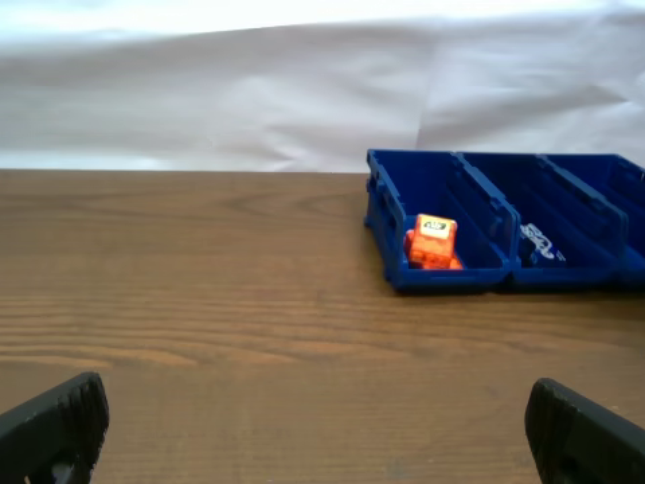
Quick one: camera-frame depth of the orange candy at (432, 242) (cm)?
39.2cm.

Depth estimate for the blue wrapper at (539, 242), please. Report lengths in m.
0.424m or so.

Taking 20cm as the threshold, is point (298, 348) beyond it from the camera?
yep

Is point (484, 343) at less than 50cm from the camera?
yep

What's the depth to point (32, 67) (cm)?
Around 51.1cm.

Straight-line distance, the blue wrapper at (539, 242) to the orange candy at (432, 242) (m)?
They're about 0.115m apart.

